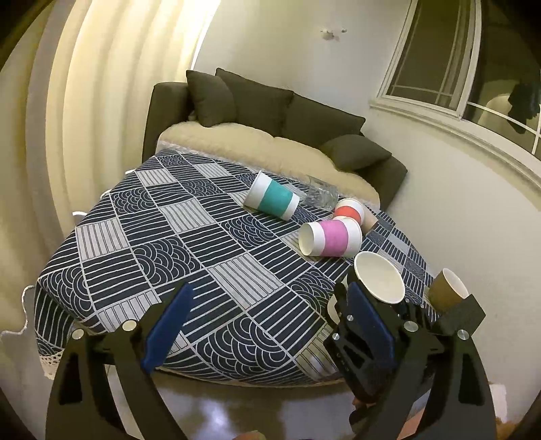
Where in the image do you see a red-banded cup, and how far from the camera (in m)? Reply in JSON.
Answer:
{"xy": [350, 210], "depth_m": 0.415}

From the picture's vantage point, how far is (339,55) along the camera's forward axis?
3.603 ft

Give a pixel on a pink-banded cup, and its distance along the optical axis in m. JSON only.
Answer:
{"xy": [329, 238], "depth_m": 0.320}

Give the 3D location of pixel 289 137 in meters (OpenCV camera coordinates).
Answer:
(0.128, -0.600, 1.322)

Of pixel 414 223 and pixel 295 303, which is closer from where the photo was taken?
pixel 295 303

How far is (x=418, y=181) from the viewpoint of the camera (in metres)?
0.87

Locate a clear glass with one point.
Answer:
(321, 193)

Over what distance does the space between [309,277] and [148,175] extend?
0.38 meters

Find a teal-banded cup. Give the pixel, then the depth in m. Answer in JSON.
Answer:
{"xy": [272, 200], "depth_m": 0.375}

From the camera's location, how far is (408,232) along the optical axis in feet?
2.94

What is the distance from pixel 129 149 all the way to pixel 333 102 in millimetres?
1427

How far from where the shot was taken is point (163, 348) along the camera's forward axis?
73 millimetres

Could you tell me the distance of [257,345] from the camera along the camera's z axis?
193 millimetres

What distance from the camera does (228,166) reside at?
0.55m

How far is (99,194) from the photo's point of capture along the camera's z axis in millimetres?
764

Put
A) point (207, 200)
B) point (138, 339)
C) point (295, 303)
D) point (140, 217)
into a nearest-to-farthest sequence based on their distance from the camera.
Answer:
point (138, 339) < point (295, 303) < point (140, 217) < point (207, 200)

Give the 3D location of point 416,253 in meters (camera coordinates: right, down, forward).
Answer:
(0.443, 0.081, 0.519)

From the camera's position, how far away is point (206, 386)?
1.367ft

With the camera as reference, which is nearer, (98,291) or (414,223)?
(98,291)

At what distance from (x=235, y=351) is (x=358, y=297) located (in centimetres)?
14.5

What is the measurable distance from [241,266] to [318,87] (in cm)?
151.3
